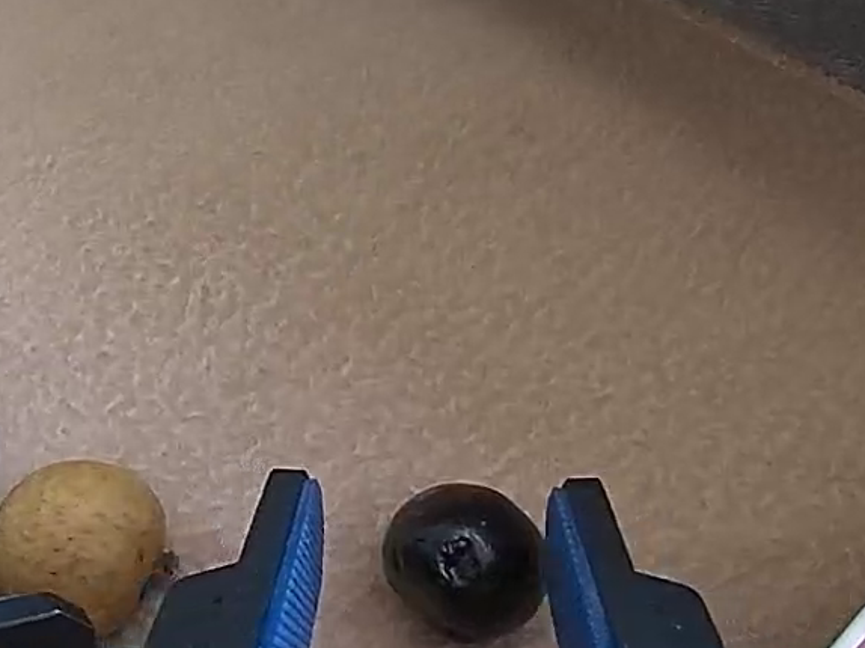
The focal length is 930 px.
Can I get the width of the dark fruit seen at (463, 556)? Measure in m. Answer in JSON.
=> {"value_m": 0.024}
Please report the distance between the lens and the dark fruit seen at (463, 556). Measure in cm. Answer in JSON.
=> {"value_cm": 12.2}
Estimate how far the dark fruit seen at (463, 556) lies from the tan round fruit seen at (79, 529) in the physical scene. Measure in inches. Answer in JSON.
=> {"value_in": 2.2}
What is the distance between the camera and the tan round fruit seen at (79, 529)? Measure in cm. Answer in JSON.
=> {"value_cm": 12.6}
